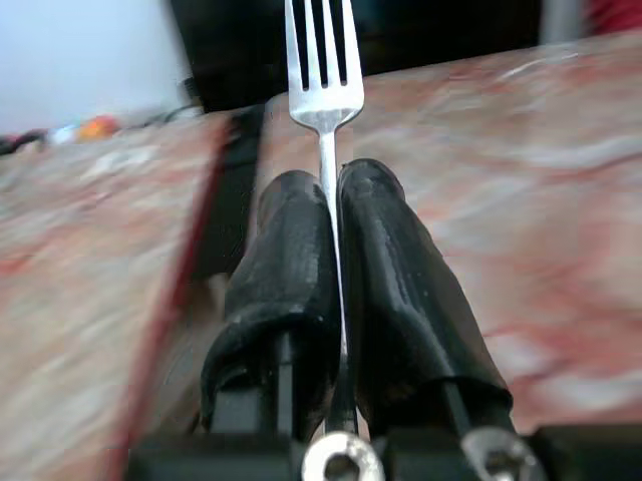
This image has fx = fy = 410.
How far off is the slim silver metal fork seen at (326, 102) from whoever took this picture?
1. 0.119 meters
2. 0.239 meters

1

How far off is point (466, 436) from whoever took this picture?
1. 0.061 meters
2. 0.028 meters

1

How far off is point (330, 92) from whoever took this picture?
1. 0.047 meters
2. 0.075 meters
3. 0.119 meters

3

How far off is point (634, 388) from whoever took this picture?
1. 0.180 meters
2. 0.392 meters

1

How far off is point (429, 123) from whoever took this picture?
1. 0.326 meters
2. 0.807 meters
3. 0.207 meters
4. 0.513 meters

4

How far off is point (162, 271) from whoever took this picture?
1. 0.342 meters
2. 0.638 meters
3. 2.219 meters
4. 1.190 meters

1

